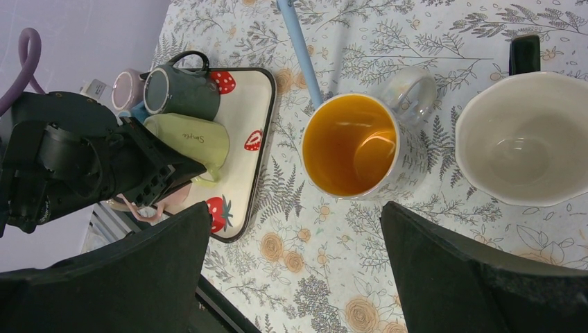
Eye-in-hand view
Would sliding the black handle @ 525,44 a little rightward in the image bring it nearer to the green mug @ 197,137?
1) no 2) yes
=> 1
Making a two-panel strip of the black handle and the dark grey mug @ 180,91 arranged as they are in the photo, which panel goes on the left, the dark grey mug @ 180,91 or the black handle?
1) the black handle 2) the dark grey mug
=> 2
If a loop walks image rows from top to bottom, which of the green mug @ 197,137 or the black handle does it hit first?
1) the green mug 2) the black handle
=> 2
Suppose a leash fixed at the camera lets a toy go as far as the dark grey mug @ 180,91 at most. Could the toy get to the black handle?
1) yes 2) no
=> 1
